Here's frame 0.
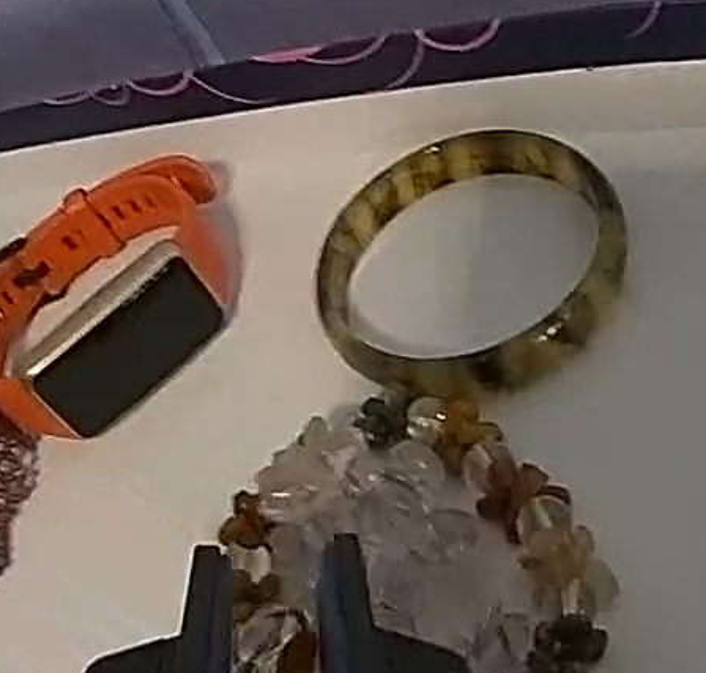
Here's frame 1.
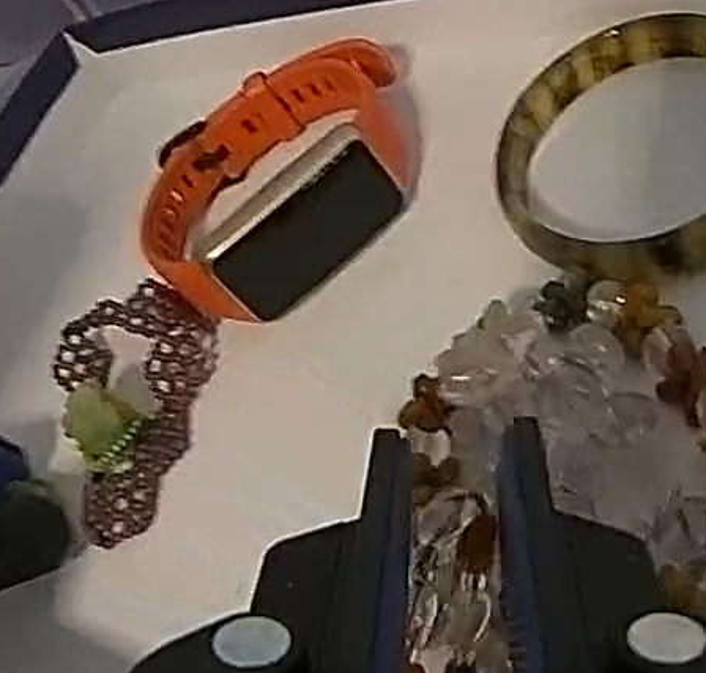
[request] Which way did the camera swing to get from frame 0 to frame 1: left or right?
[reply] Left
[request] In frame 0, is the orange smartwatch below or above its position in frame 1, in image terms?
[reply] Below
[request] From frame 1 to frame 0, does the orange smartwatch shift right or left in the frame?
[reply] Left
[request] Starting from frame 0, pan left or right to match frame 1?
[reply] Left
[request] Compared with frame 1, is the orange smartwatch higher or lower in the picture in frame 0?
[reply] Lower
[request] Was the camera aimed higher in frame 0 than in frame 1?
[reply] Yes
